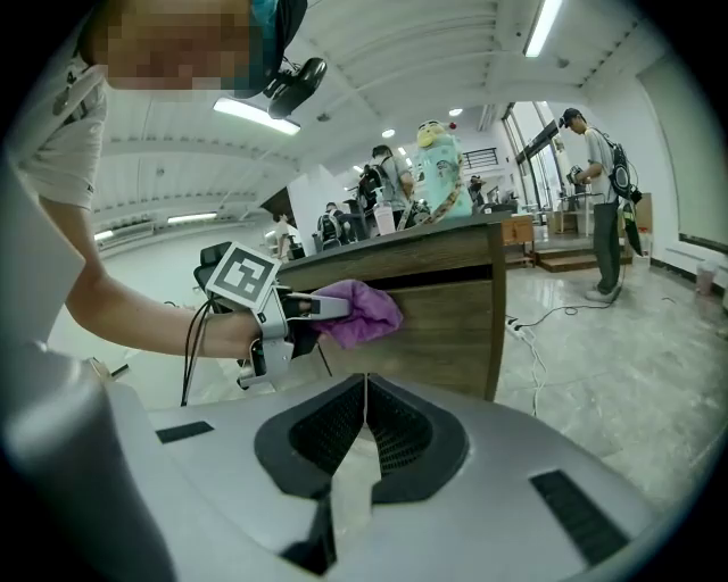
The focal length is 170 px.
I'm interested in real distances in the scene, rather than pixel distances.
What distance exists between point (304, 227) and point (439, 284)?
13.369ft

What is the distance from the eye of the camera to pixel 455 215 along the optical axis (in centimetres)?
28.1

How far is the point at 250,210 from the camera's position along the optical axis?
410.4cm

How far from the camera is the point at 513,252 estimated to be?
2.08m

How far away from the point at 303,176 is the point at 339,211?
165.6 centimetres

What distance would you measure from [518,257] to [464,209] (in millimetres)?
2714

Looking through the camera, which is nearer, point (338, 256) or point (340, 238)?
point (338, 256)

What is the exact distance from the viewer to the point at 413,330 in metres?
0.29

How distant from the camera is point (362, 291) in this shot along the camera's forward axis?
0.26 m

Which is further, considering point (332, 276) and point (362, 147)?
point (362, 147)

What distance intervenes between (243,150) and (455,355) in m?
3.64

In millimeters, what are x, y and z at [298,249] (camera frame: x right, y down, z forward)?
(-331, -204, 812)

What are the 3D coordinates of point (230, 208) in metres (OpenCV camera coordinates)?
(-3.494, -2.128, 3.544)

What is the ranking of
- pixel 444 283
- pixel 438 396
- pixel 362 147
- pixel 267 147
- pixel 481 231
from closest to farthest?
pixel 438 396 → pixel 481 231 → pixel 444 283 → pixel 267 147 → pixel 362 147

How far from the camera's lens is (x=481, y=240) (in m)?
0.20

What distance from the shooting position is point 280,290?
0.19m

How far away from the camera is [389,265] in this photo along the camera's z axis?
0.26m
